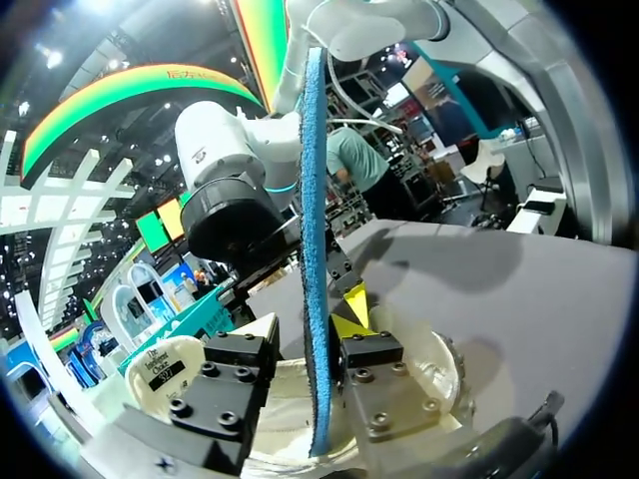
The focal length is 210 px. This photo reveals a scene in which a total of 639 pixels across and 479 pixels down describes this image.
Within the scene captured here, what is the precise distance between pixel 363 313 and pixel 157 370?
0.570 feet

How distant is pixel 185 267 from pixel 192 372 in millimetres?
6657

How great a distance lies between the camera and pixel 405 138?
2.275 meters

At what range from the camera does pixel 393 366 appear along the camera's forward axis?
0.219ft

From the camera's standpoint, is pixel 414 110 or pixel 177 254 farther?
pixel 177 254

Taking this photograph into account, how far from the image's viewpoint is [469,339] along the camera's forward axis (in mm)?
148

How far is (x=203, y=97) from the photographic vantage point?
11.417 ft

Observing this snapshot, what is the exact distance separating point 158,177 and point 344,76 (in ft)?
18.647

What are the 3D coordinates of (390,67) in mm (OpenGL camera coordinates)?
(1725, 3786, -3274)

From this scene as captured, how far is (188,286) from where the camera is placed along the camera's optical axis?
520.2cm

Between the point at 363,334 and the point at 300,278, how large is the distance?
698mm

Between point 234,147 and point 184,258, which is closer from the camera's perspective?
point 234,147

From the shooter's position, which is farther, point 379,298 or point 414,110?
point 414,110

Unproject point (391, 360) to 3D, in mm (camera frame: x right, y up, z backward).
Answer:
(32, -49, -71)

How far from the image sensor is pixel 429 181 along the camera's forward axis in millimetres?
2352

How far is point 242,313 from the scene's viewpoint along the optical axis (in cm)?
19.5

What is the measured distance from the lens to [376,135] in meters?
2.391
